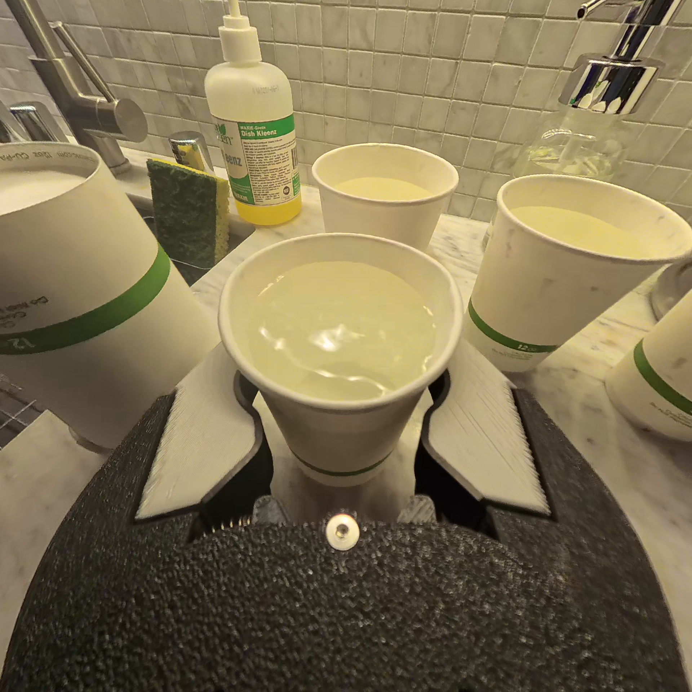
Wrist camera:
the spot at pixel (492, 513) depth value:
5.9 centimeters.
depth reading for the spot at pixel (208, 436):
7.4 centimeters.
closer to viewer the spot at pixel (607, 264) vs the spot at pixel (168, 400):
The spot at pixel (168, 400).
straight-line distance the spot at pixel (607, 264) to the spot at pixel (208, 436):
16.8 centimeters.
